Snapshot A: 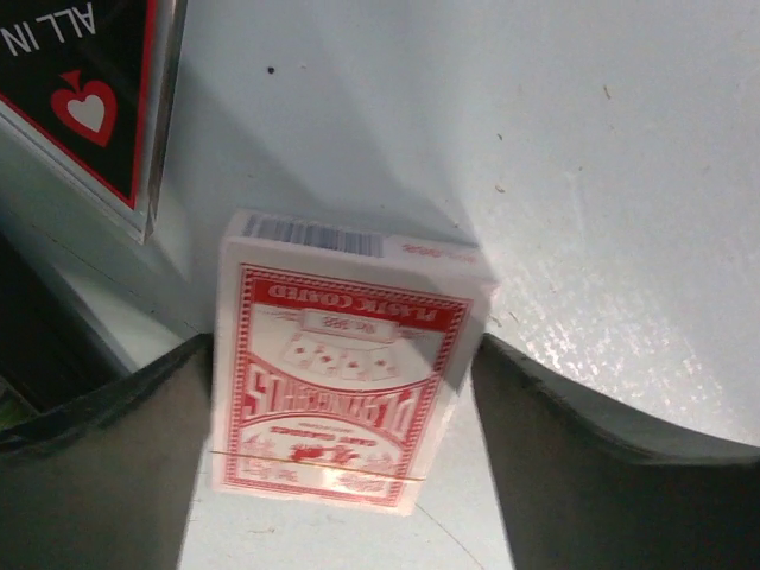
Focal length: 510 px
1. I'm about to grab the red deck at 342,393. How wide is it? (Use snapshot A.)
About 64 mm.
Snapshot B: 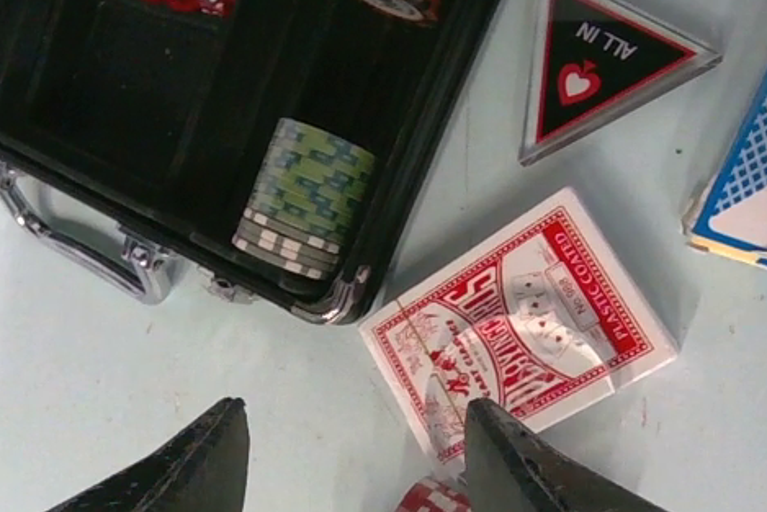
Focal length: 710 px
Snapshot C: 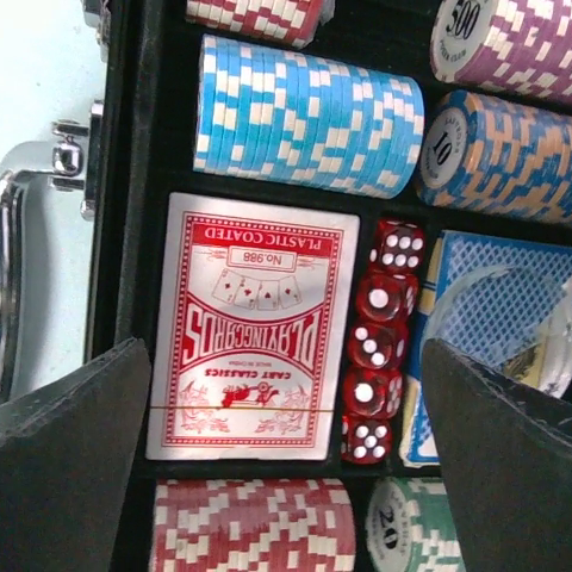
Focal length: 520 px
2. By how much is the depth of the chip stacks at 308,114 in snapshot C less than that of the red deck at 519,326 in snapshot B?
86 mm.
